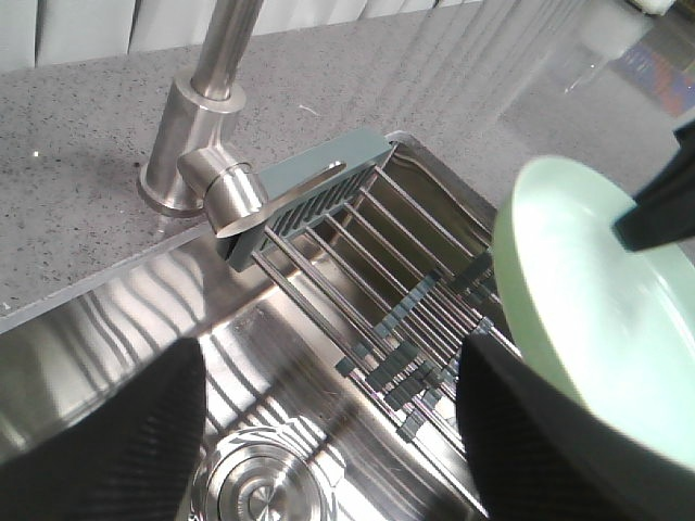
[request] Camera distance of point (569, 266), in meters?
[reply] 0.307 m
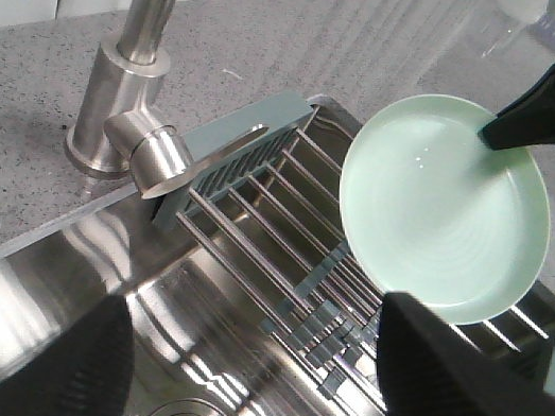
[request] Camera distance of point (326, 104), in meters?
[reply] 0.598 m
